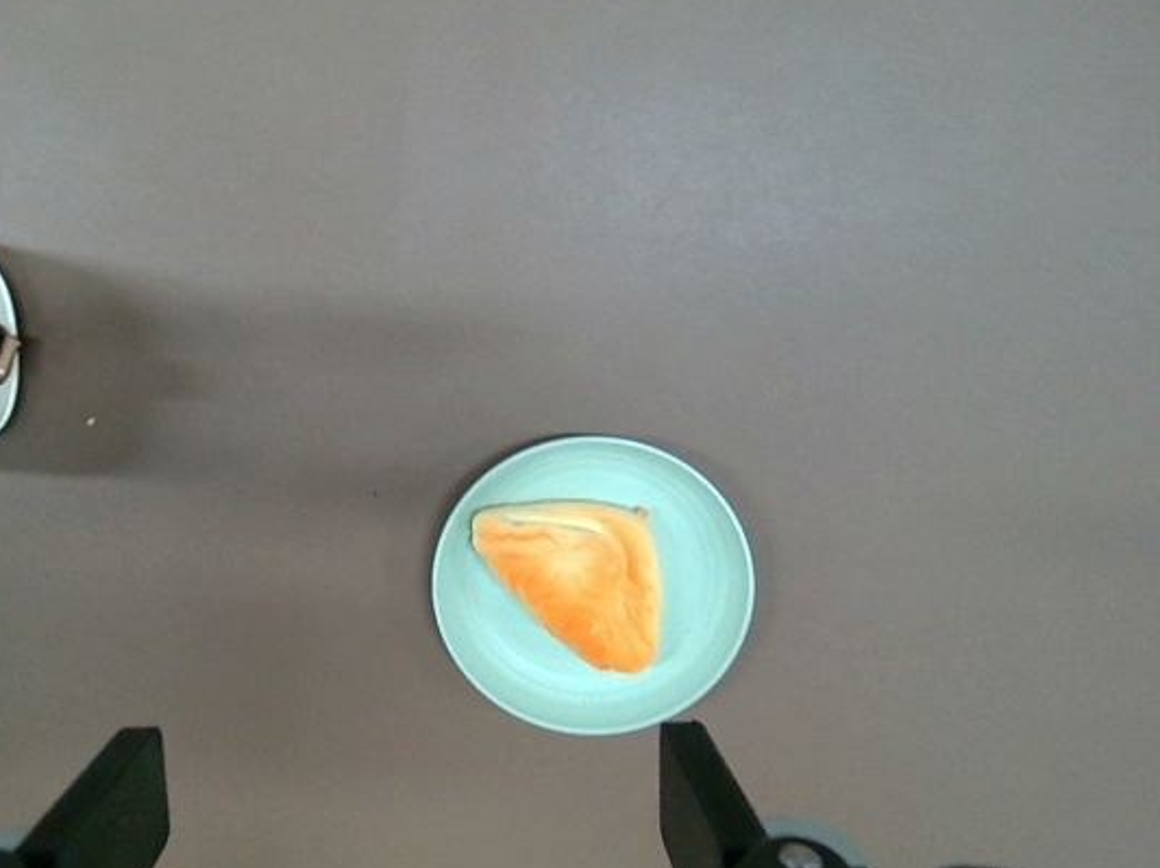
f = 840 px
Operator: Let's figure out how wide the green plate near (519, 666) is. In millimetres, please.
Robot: Looks like 201 millimetres.
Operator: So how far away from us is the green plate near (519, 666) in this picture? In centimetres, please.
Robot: Its depth is about 55.2 centimetres.
